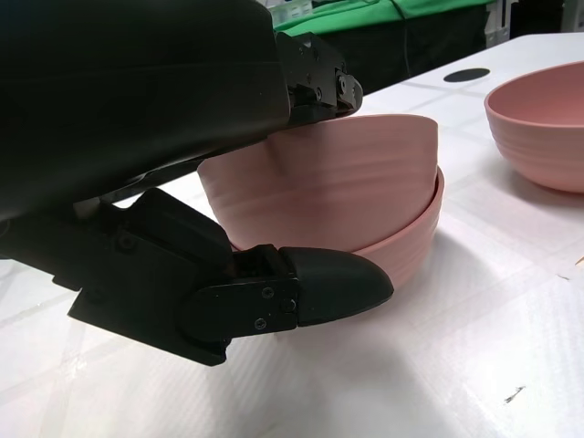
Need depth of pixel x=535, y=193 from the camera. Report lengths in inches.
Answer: The camera is 9 in from pixel x=535, y=193.
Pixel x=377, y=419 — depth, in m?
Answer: The depth is 0.14 m.
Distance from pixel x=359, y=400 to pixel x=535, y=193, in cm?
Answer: Somewhere around 18 cm.
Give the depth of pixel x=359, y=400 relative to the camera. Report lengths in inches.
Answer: About 6 in.
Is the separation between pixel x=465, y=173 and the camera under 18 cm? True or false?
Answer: False
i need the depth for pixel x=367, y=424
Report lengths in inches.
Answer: Roughly 6 in.
